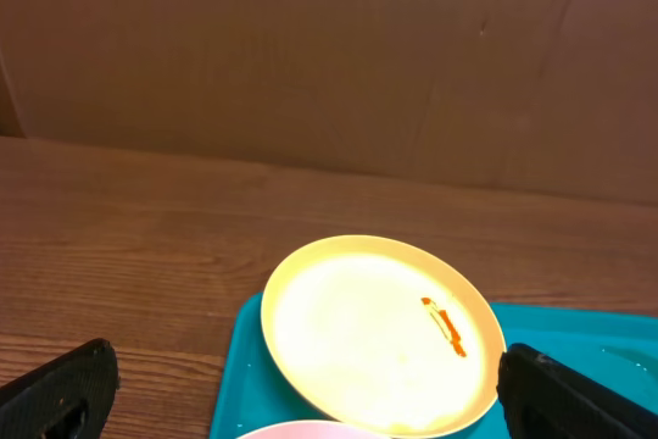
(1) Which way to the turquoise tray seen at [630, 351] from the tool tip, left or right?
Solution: right
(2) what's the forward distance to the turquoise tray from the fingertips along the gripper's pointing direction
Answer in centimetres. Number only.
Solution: 18.5
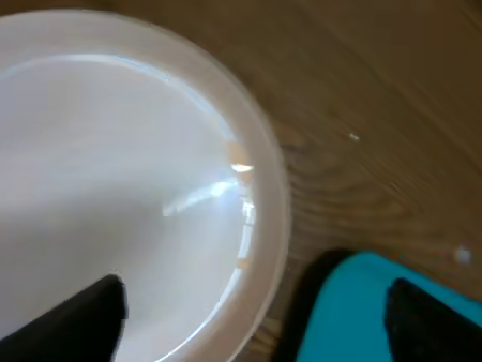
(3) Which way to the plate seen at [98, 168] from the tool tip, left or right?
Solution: left
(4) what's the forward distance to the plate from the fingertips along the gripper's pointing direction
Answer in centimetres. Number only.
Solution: 8.4
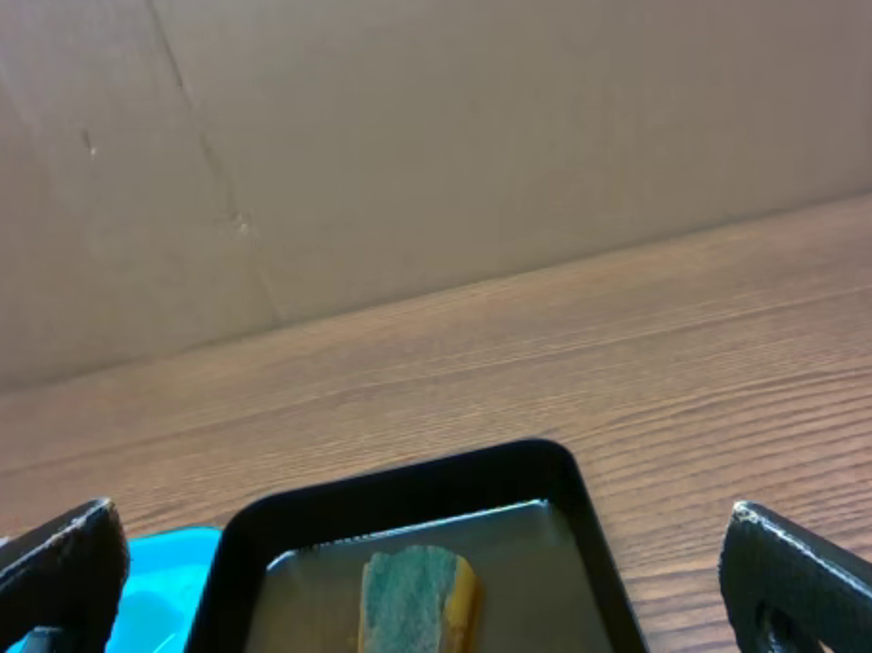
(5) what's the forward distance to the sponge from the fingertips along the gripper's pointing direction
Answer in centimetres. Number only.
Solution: 12.8
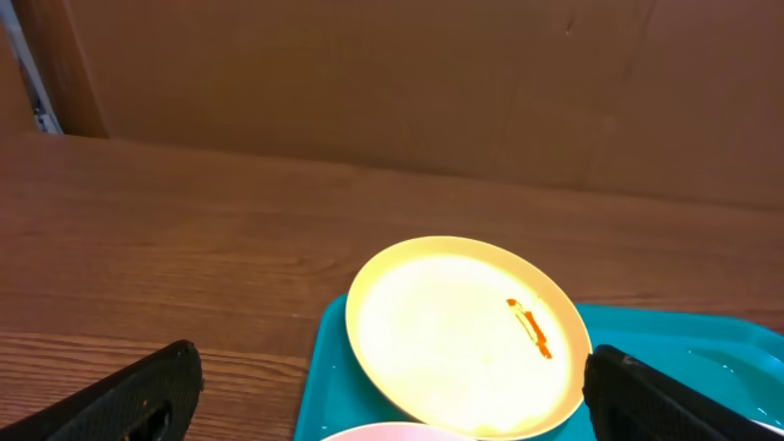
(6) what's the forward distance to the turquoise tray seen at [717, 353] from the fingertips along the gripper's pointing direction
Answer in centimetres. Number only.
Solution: 18.5
